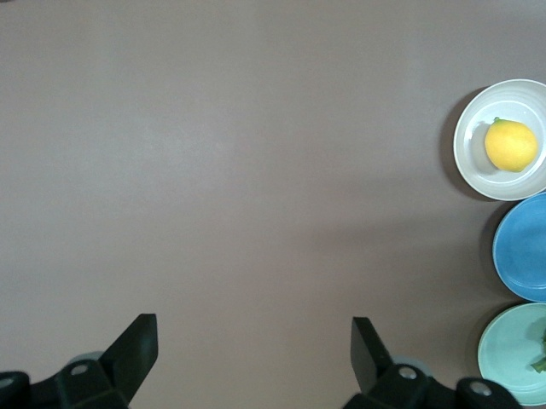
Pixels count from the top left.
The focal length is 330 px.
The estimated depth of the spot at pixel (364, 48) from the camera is 54.5 cm.
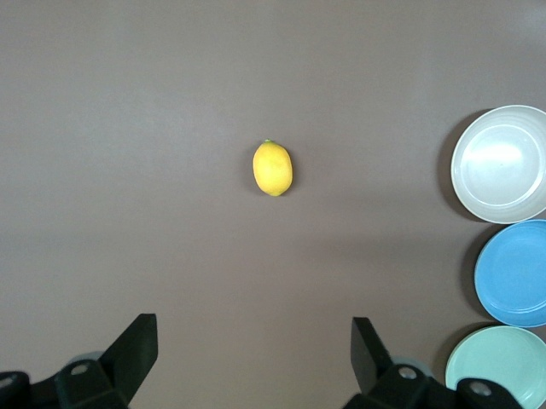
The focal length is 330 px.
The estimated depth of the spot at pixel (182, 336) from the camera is 61.4 cm.
